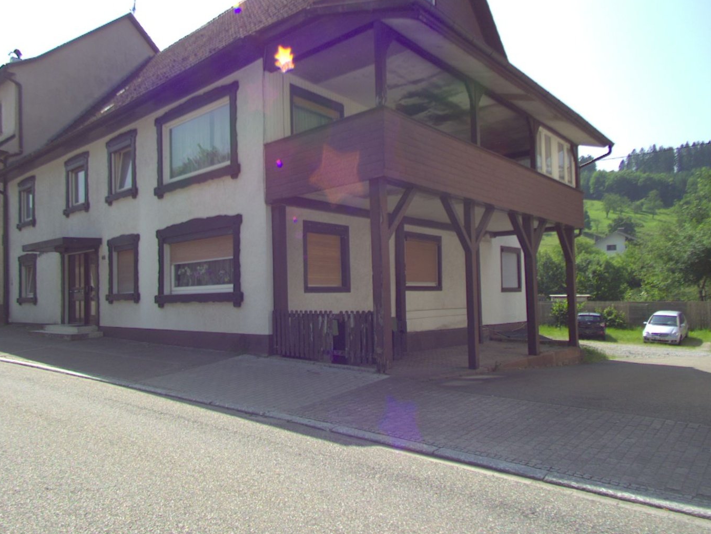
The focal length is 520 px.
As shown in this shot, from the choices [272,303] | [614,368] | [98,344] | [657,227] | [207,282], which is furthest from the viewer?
[657,227]

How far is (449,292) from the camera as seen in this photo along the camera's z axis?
15.2 meters

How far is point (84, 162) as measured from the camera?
1473cm

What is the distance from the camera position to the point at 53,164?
16.3m

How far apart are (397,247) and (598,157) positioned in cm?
696

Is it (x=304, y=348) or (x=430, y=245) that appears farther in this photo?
(x=430, y=245)

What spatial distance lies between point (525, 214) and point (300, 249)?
5.74 metres

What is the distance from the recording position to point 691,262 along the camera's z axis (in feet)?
127

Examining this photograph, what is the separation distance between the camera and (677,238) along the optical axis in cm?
4052

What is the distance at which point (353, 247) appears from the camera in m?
11.8

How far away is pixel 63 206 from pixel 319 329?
11045 millimetres

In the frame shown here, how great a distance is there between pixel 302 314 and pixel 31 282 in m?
14.0

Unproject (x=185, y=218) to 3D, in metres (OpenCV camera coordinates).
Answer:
(-3.84, -1.06, 11.55)

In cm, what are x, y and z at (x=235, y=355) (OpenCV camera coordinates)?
(-236, 168, 1008)

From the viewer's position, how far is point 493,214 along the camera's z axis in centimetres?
1353

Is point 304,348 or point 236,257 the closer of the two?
point 304,348

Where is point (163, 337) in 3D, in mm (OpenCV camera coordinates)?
(-4562, 1626, 12060)

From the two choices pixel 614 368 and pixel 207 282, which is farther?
pixel 614 368

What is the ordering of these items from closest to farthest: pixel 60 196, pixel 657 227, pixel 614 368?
pixel 614 368 → pixel 60 196 → pixel 657 227

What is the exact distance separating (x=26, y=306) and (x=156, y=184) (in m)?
9.29

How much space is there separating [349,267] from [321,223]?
1253mm

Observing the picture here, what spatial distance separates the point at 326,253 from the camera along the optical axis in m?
11.4

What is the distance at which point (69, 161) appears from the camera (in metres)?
15.3
